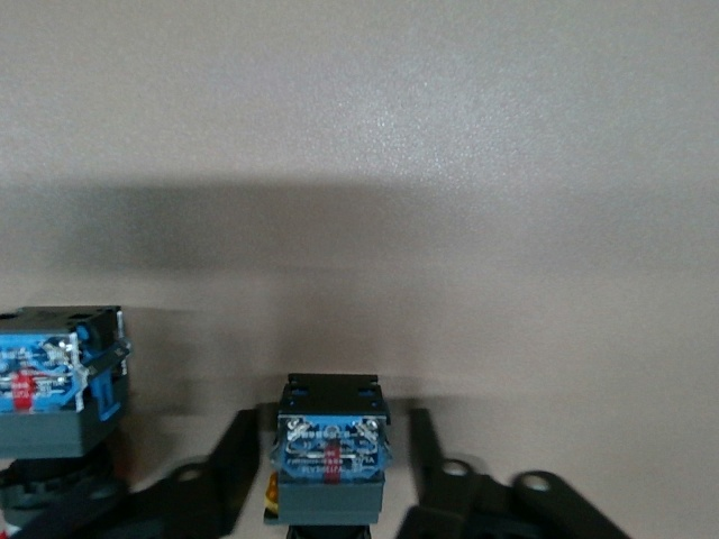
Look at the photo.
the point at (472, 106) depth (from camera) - 14 centimetres
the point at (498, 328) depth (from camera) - 16 centimetres
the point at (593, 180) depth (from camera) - 15 centimetres
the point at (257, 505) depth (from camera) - 17 centimetres
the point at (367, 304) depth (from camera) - 15 centimetres
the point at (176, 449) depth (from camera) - 16 centimetres
